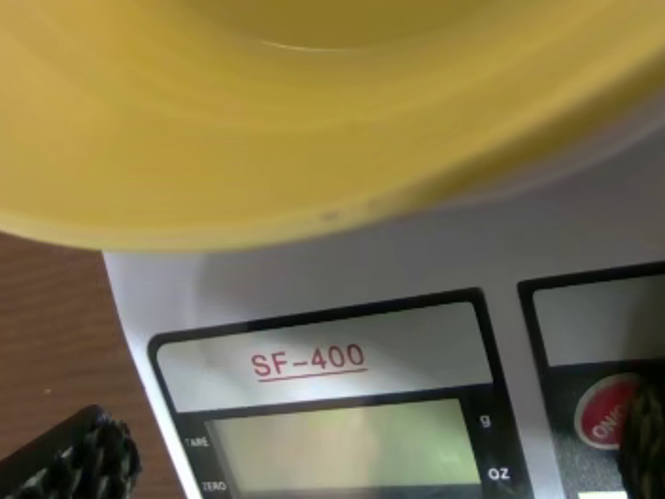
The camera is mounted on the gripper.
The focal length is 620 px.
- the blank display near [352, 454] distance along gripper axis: 12 mm.
